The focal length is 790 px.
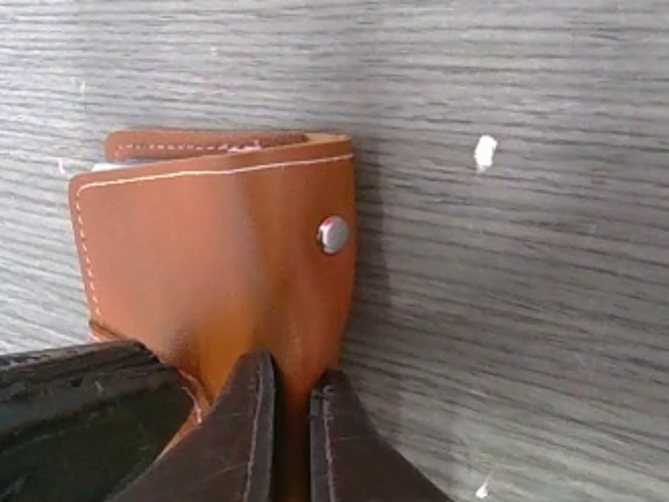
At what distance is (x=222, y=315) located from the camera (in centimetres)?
14.4

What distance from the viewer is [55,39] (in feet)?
0.613

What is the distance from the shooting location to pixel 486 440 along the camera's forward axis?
0.141m

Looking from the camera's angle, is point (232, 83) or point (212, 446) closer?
point (212, 446)

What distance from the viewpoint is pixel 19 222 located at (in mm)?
213

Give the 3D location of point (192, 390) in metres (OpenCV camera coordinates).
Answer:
(-0.028, 0.028, 0.154)

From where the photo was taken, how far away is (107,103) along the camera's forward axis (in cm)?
18.1

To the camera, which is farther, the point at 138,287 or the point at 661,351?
the point at 138,287

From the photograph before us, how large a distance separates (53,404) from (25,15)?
0.109 metres

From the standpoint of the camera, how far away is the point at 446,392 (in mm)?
144

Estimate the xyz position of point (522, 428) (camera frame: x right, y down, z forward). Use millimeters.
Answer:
(33, 31, 136)

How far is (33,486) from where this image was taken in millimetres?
122

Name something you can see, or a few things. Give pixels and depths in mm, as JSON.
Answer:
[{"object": "metal snap", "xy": [333, 236], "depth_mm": 133}, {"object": "card holder", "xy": [216, 242], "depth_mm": 140}]

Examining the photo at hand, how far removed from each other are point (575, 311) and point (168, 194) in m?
0.076

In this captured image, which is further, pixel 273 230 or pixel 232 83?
pixel 232 83

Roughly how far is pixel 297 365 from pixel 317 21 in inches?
2.42

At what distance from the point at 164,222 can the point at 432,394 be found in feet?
0.197

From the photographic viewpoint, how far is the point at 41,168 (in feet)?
0.660
